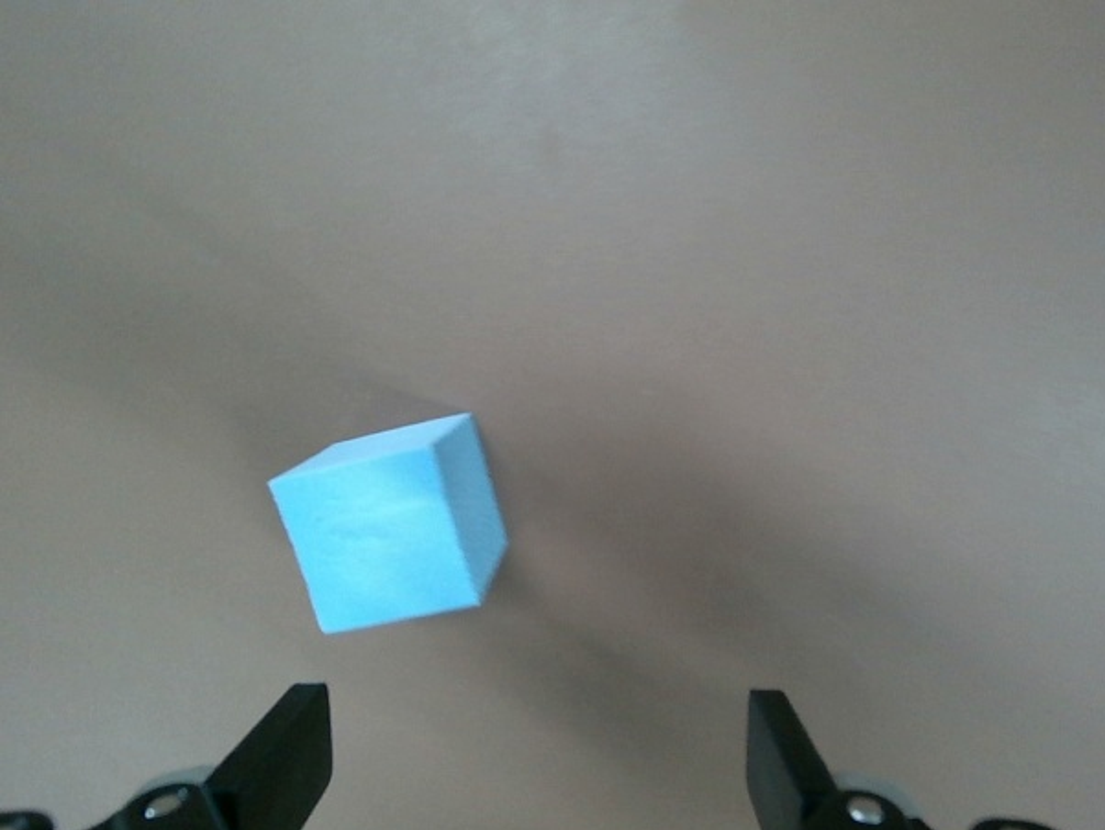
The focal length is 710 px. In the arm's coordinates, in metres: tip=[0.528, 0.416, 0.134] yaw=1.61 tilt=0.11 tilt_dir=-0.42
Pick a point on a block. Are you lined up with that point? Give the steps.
Block: at (391, 524)
Where the gripper would land: (580, 511)
Error right in the picture ≈ -0.061 m
Error up in the picture ≈ 0.014 m
Picture right, in the arm's axes = (cos(yaw), sin(yaw)) = (cos(1.61), sin(1.61)) = (-0.039, 0.999)
Picture up, in the arm's axes = (-sin(yaw), cos(yaw)) = (-0.999, -0.039)
Move = error right × picture right + error up × picture up = -0.061 × (-0.039, 0.999) + 0.014 × (-0.999, -0.039) = (-0.012, -0.061) m
New position = tip + move = (0.528, 0.416) + (-0.012, -0.061) = (0.516, 0.355) m
Length of the move = √((-0.012)² + (-0.061)²) = 0.062 m
Lined up (within 0.02 m)? 0.062 ≥ 0.02, so no
